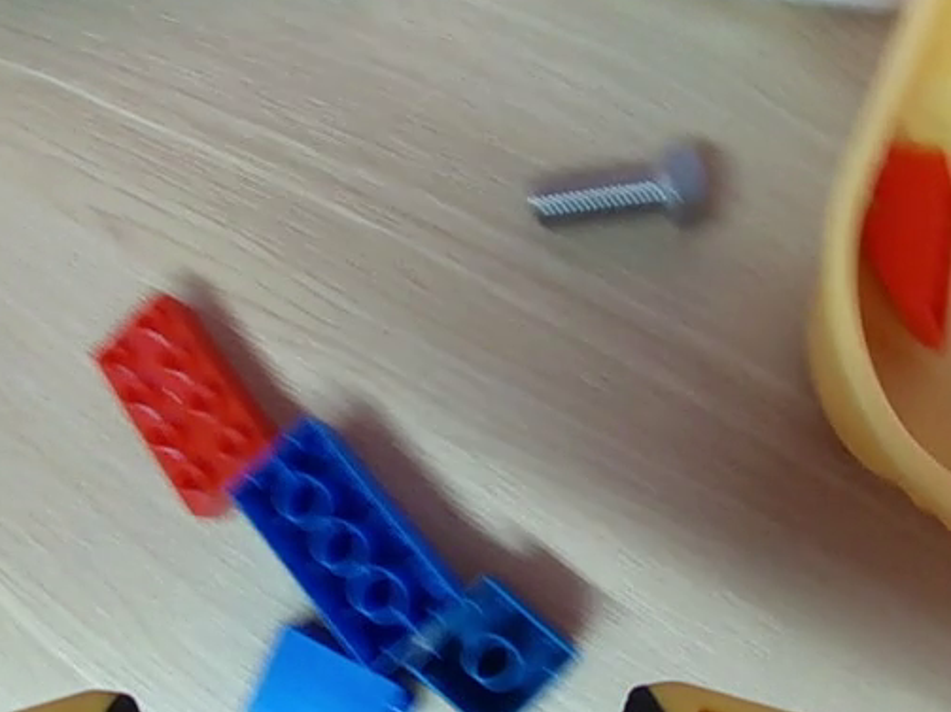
If someone accidentally deleted half the image and the red lego at [180, 393] survived, which half went, right or left?
right
If the silver screw at [674, 186] slid steadily leftward across the picture while the red lego at [180, 393] stayed put, would their side-to-side gap shrink at first?
yes
An instruction says 'move ___ from the silver screw at [674, 186] to reach the long blue lego at [375, 580]' in the camera's view. Which word would make it wrong, right or left?
right
